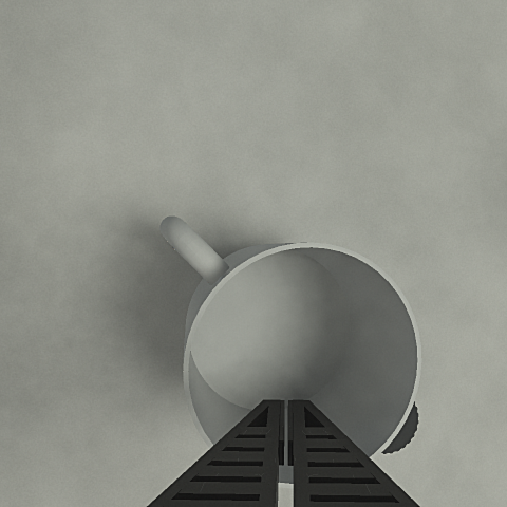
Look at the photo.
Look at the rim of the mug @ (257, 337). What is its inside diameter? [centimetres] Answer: 8.5
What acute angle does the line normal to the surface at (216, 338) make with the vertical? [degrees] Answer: 0
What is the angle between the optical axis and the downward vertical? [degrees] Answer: 9
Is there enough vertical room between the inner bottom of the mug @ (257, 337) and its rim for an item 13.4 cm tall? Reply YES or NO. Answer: NO.
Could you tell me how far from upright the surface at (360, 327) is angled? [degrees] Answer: 1
